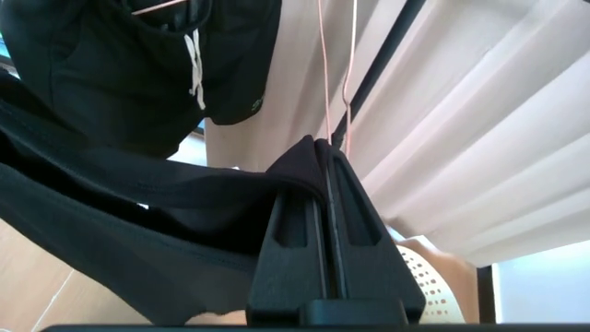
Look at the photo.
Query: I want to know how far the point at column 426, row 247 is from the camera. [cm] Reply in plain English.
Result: The estimated depth of the point at column 426, row 247 from the camera is 148.2 cm.
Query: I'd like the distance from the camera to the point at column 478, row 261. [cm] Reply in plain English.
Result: Relative to the camera, the point at column 478, row 261 sits at a depth of 141.6 cm.
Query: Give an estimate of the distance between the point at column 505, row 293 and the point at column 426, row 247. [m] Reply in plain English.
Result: The point at column 505, row 293 and the point at column 426, row 247 sit about 0.355 m from each other.
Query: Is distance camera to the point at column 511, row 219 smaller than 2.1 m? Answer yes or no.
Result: Yes
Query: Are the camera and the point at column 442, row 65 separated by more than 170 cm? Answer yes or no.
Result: No
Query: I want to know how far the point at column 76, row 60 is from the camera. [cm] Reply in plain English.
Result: The depth of the point at column 76, row 60 is 41.5 cm.
